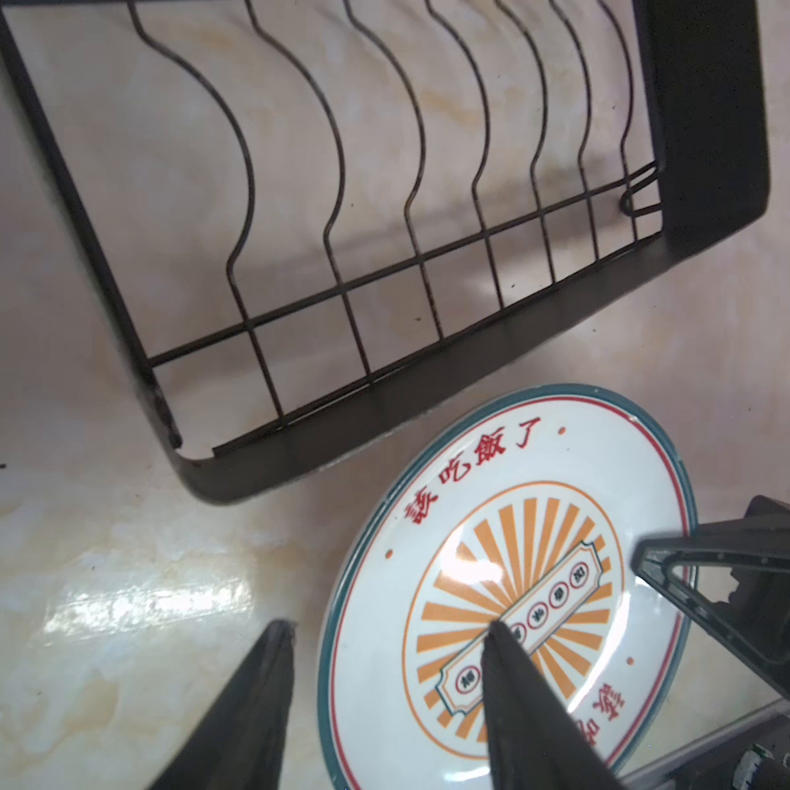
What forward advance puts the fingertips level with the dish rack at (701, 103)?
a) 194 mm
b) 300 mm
a) 194 mm
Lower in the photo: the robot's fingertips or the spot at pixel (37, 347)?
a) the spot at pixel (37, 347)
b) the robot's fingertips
b) the robot's fingertips
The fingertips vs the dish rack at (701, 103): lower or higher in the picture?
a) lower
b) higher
a) lower
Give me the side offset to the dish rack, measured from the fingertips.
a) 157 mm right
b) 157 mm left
a) 157 mm right
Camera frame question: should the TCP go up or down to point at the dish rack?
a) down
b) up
b) up
